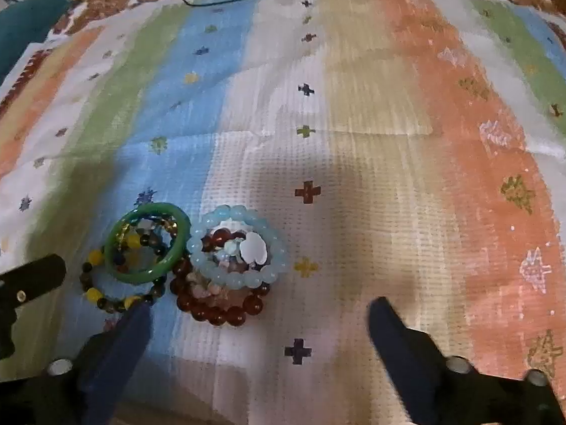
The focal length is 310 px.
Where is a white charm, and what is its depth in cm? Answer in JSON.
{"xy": [253, 248], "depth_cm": 20.2}
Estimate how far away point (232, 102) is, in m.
0.290
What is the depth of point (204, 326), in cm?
19.8
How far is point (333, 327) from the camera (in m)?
0.181
